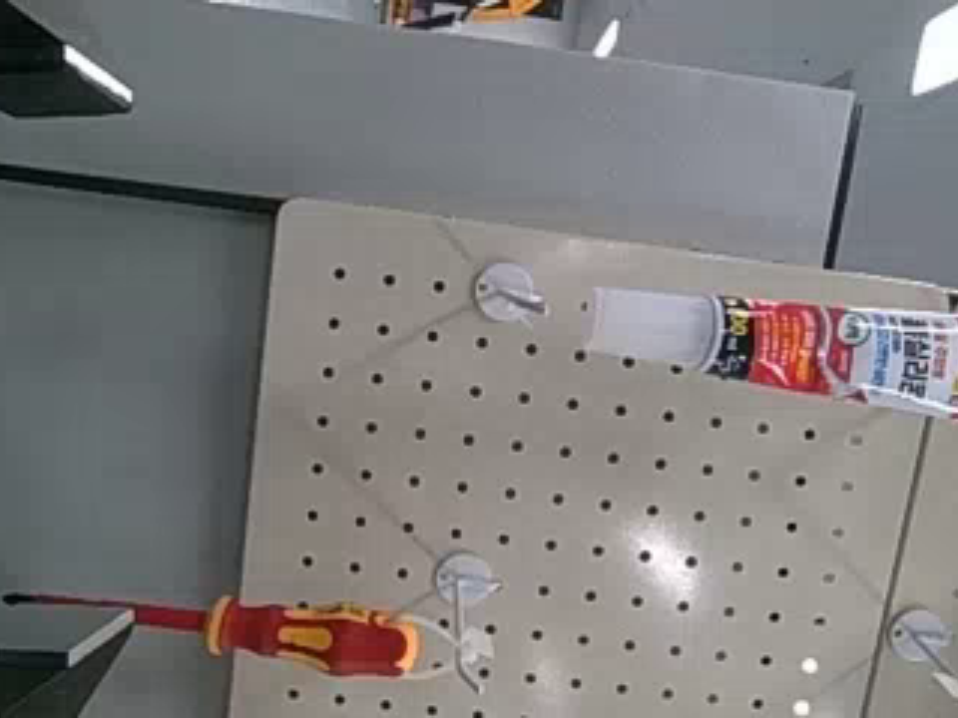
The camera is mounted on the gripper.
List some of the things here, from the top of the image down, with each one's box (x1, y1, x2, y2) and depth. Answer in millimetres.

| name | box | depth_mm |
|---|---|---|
| beige pegboard | [234, 200, 946, 718] | 391 |
| white pegboard hook | [476, 263, 548, 323] | 370 |
| white pegboard hook | [434, 550, 503, 694] | 390 |

